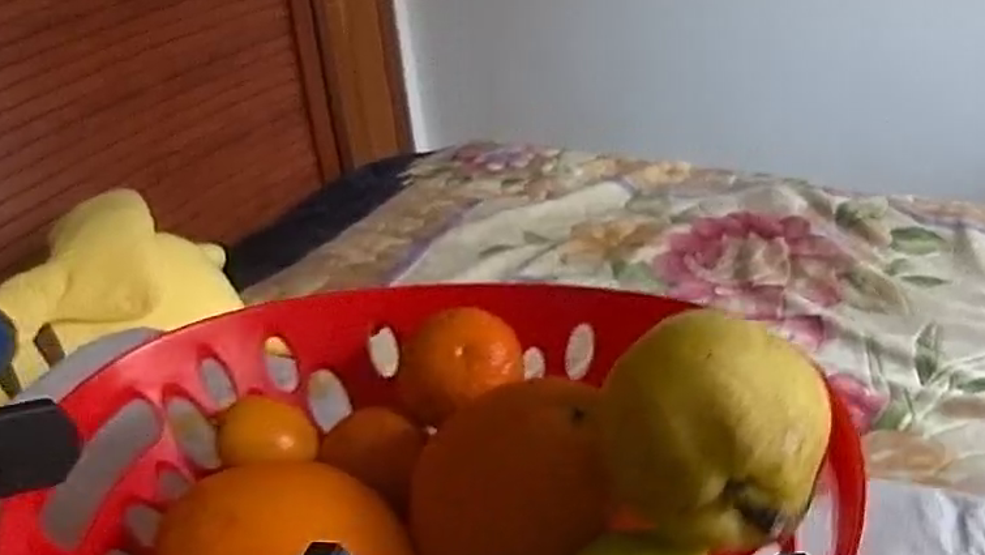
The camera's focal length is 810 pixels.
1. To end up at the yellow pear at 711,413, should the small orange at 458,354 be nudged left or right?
Right.
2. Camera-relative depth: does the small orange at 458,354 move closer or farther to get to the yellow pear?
Closer.
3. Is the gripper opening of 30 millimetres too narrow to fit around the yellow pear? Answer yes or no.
Yes.
